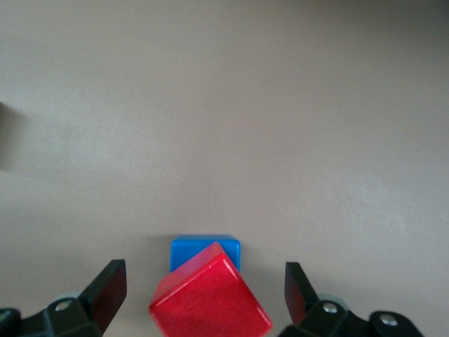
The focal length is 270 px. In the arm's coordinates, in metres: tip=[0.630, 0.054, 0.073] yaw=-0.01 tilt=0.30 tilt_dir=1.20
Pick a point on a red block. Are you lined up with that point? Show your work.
Red block: pixel (210, 300)
Where the gripper would land: (208, 268)
Gap right in the image ≈ 0.000 m
Gap up in the image ≈ -0.013 m
Image right, in the arm's axes = (cos(yaw), sin(yaw)) = (cos(-0.01), sin(-0.01)) = (1.000, -0.010)
Image up, in the arm's axes = (-sin(yaw), cos(yaw)) = (0.010, 1.000)
Move = gap right * image right + gap up * image up = 0.000 * (1.000, -0.010) + (-0.013) * (0.010, 1.000) = (0.000, -0.013) m
Target = tip + move = (0.630, 0.054) + (0.000, -0.013) = (0.630, 0.041) m
Length of the move = sqrt(0.000^2 + (-0.013)^2) = 0.013 m
Lined up (within 0.02 m)? 0.013 < 0.02, so yes
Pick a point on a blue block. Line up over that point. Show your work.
Blue block: pixel (185, 251)
Where the gripper would land: (208, 268)
Gap right in the image ≈ -0.014 m
Gap up in the image ≈ 0.007 m
Image right, in the arm's axes = (cos(yaw), sin(yaw)) = (cos(-0.01), sin(-0.01)) = (1.000, -0.010)
Image up, in the arm's axes = (-sin(yaw), cos(yaw)) = (0.010, 1.000)
Move = gap right * image right + gap up * image up = -0.014 * (1.000, -0.010) + 0.007 * (0.010, 1.000) = (-0.014, 0.007) m
Target = tip + move = (0.630, 0.054) + (-0.014, 0.007) = (0.616, 0.061) m
Length of the move = sqrt((-0.014)^2 + 0.007^2) = 0.016 m
Lined up before the move (within 0.02 m)? 0.016 < 0.02, so yes
